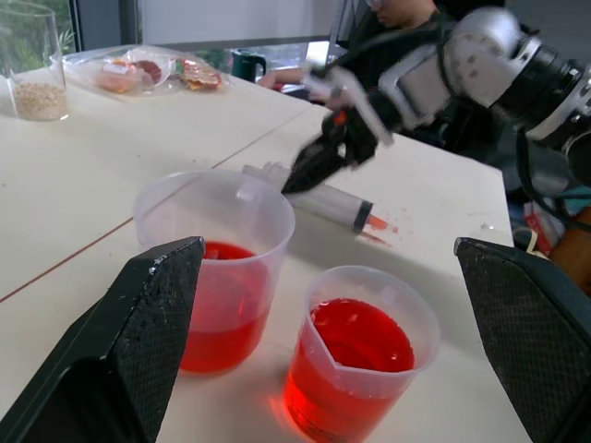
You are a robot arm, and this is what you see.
### So how far is the point at [30, 92] from the point at [253, 129] (millimetres)?
290 millimeters

### So how far is the point at [185, 182] from the point at [62, 122] (millimetres)?
332 millimeters

### So how far is the point at [420, 270] from the point at [48, 105] (millimetres)?
488 millimeters

### Which of the point at [62, 122] or the point at [253, 129] is the shorter distance from the camera?
the point at [62, 122]

### What's the distance to the point at [100, 320] from the camera position (millimetres)?
61 millimeters

